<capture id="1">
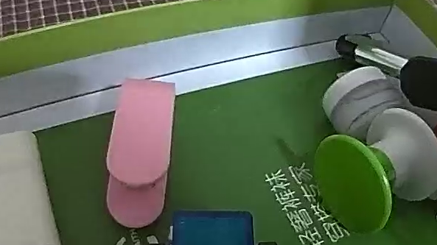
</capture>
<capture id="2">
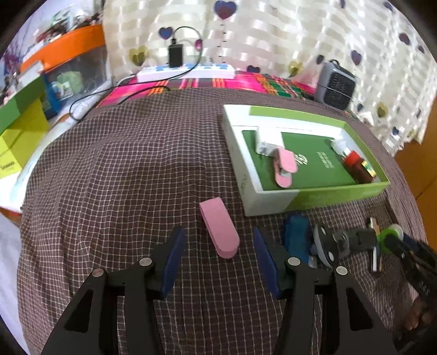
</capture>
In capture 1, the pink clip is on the left.
